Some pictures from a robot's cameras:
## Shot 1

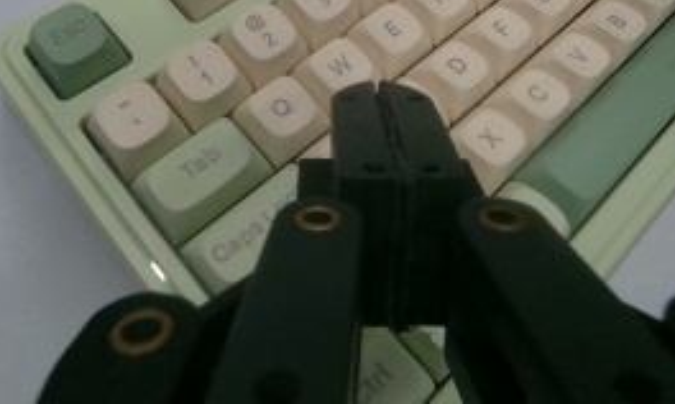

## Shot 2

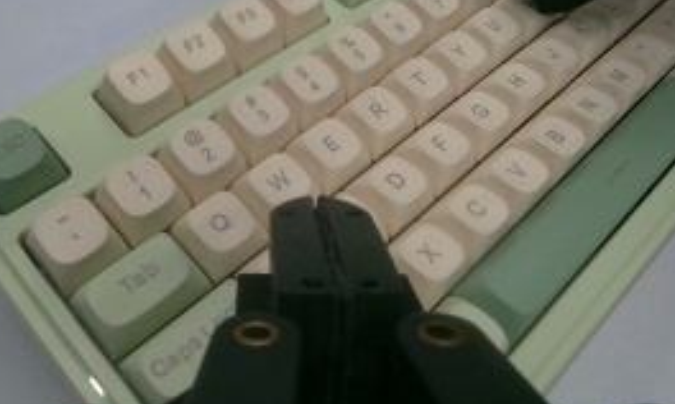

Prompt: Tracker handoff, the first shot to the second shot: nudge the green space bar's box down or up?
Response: down

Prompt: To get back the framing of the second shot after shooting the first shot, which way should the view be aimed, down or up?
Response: up

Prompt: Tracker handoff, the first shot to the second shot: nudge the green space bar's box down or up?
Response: down

